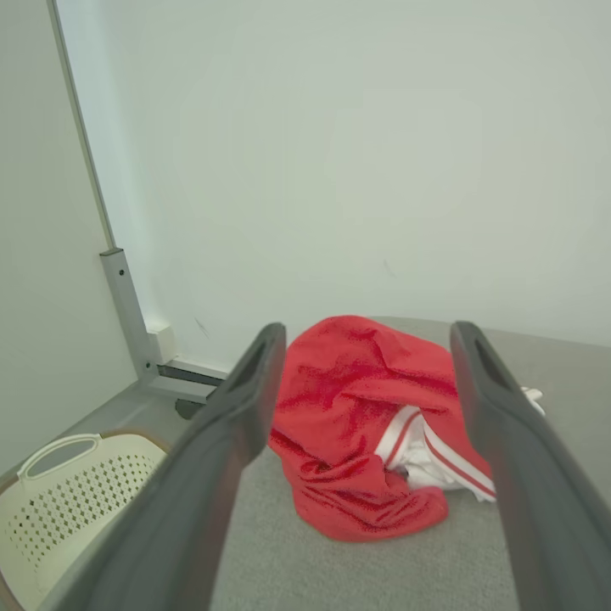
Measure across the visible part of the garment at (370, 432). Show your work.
True size ≈ 16.1 cm
Endpoints: (330, 318), (406, 535)
Size in the image = √((406 − 330)² + (535 − 318)²) = 230 px
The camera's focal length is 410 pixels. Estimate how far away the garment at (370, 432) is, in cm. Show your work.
Distance = focal length × true size ÷ size in the image = 410 × 16.1 ÷ 230 = 28.7 cm
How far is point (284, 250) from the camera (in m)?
0.781
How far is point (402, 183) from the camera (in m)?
0.653
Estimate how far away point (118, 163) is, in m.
0.827
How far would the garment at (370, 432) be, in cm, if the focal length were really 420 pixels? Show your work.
Distance = focal length × true size ÷ size in the image = 420 × 16.1 ÷ 230 = 29.4 cm
